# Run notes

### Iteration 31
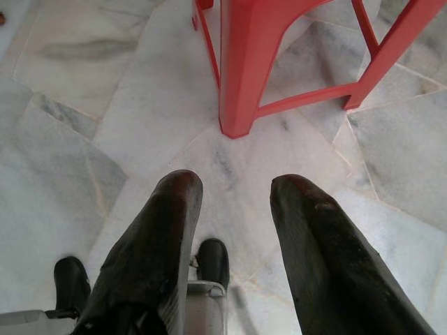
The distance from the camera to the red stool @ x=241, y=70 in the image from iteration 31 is 37 cm.

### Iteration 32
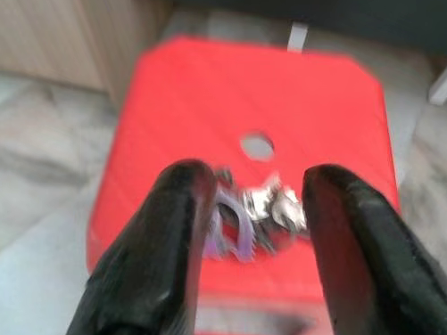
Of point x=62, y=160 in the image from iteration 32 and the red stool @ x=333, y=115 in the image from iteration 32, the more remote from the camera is point x=62, y=160 in the image from iteration 32.

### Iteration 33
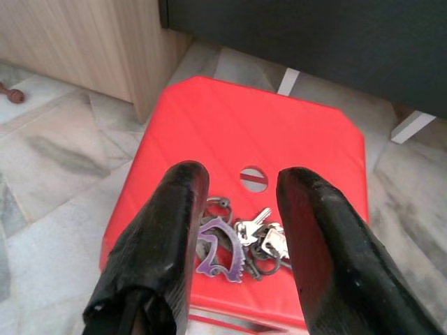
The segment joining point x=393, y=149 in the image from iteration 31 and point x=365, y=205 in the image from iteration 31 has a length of 15 cm.
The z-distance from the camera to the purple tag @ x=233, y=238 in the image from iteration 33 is 26 cm.

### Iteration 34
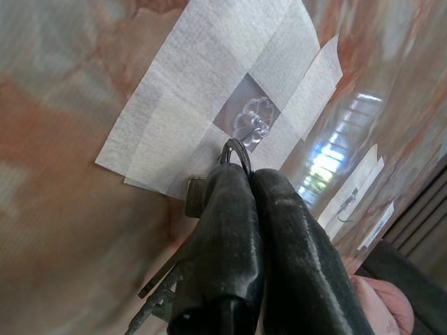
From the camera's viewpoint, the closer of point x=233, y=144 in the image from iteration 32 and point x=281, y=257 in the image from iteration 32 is point x=281, y=257 in the image from iteration 32.
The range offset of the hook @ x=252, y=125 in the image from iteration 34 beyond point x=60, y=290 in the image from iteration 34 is 2 cm.
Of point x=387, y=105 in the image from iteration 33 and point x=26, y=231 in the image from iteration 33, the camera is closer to point x=26, y=231 in the image from iteration 33.
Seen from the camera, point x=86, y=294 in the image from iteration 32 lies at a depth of 6 cm.
